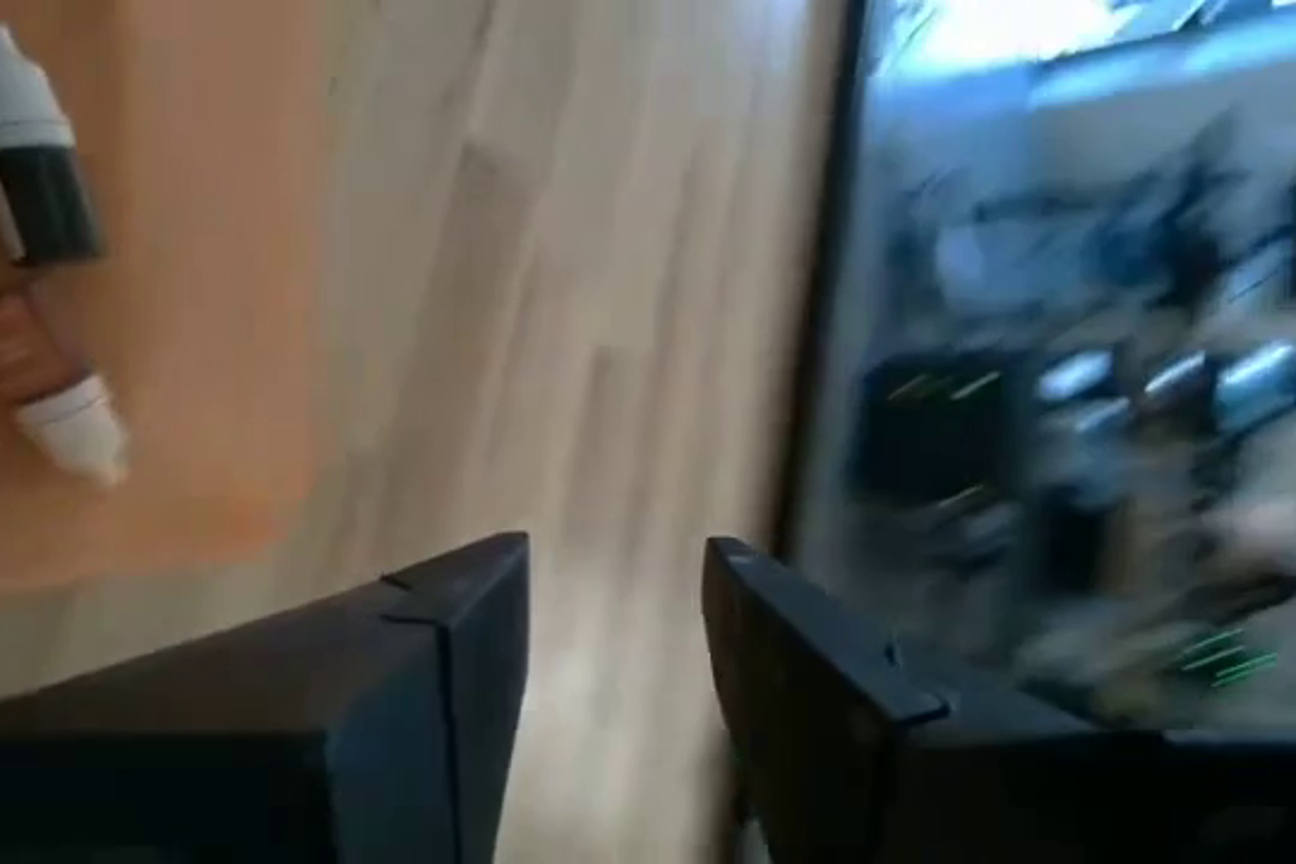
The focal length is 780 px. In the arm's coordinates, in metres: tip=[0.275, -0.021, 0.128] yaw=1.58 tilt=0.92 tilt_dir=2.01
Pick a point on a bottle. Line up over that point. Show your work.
Bottle: pixel (22, 133)
Where the gripper would land: (171, 494)
Error right in the picture ≈ -0.037 m
Error up in the picture ≈ 0.079 m
Picture right, in the arm's axes = (cos(yaw), sin(yaw)) = (cos(1.58), sin(1.58)) = (-0.009, 1.000)
Picture up, in the arm's axes = (-sin(yaw), cos(yaw)) = (-1.000, -0.009)
Move = error right × picture right + error up × picture up = -0.037 × (-0.009, 1.000) + 0.079 × (-1.000, -0.009) = (-0.079, -0.038) m
Goal = tip + move = (0.275, -0.021) + (-0.079, -0.038) = (0.196, -0.059) m
Length of the move = √((-0.079)² + (-0.038)²) = 0.088 m
Lined up to begin with (within 0.02 m)? 0.088 ≥ 0.02, so no
